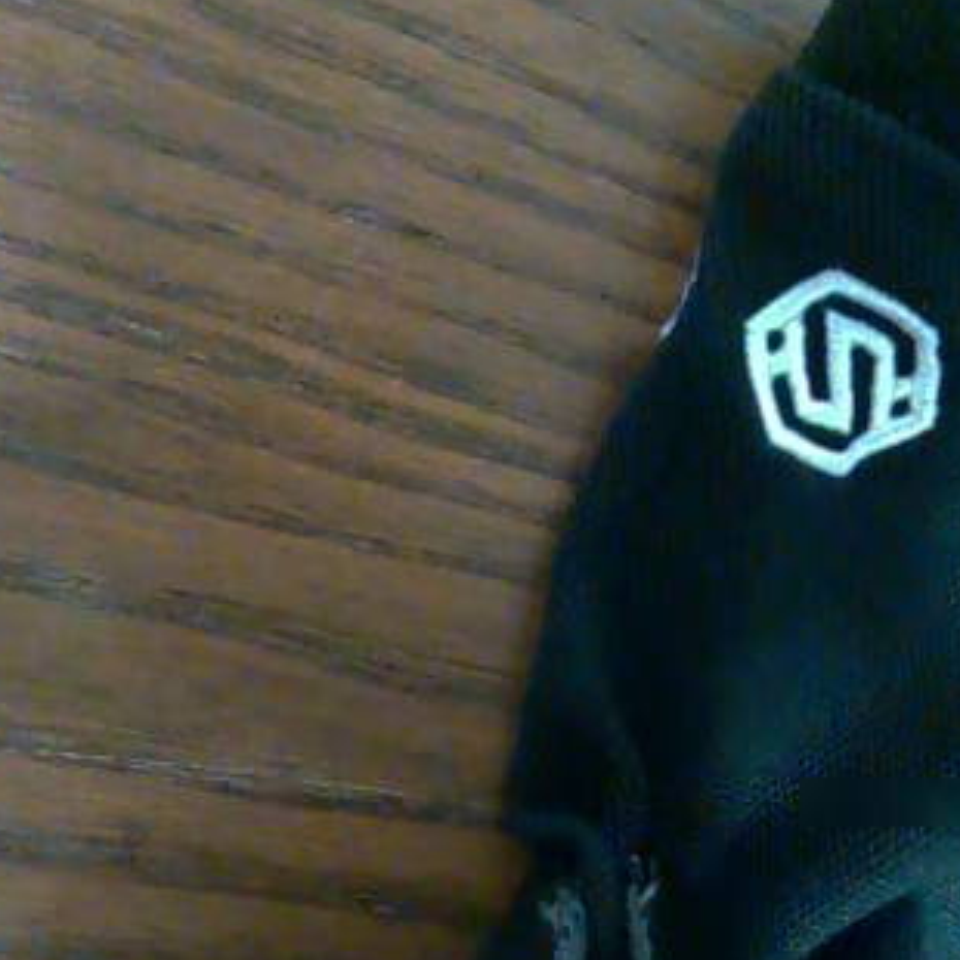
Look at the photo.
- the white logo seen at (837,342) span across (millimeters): 20
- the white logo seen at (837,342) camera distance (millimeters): 101
